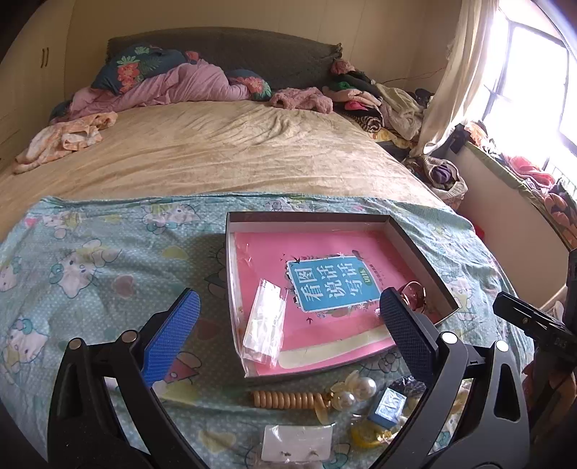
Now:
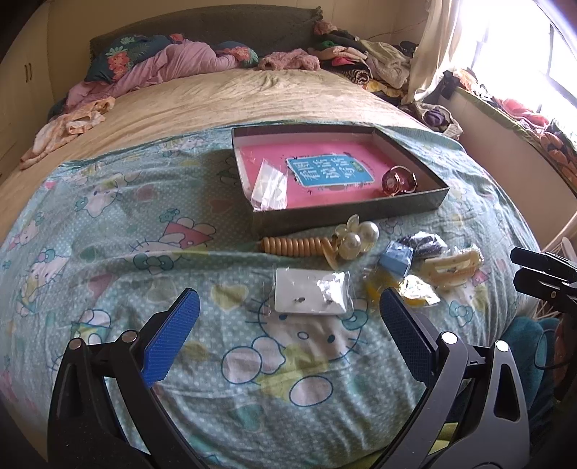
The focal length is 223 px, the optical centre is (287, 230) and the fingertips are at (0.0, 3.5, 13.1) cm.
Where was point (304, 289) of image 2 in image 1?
[291, 445]
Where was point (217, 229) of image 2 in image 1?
[203, 363]
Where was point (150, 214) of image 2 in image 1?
[128, 320]
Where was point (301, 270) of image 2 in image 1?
[290, 427]
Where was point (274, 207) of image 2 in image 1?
[269, 361]
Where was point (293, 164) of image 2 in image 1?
[294, 272]
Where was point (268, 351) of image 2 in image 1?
out of view
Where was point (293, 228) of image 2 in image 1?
[286, 379]
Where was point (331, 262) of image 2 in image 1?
[321, 416]
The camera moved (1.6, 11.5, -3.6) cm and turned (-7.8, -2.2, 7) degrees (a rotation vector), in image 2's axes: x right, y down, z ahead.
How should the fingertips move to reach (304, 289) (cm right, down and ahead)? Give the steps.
Match in image 1: (291, 445)
Lens distortion: too large to triangulate
Depth ~ 18.3 cm
Right of the camera ~ 1.4 cm
Down from the camera ~ 5.1 cm
From the fingertips = (right, down, depth) - fingertips = (1.4, 5.1, 18.3) - (0.0, 3.5, 13.1) = (1.4, 1.6, 5.2) cm
Would closing now pinch that exact spot? no
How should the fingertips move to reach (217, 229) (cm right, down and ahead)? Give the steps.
Match in image 1: (203, 363)
Lens distortion: too large to triangulate
Depth ~ 23.4 cm
Right of the camera ~ -7.6 cm
Down from the camera ~ -0.1 cm
From the fingertips = (right, down, depth) - fingertips = (-7.6, -0.1, 23.4) - (0.0, 3.5, 13.1) = (-7.6, -3.6, 10.3) cm
Would closing now pinch that exact spot? no
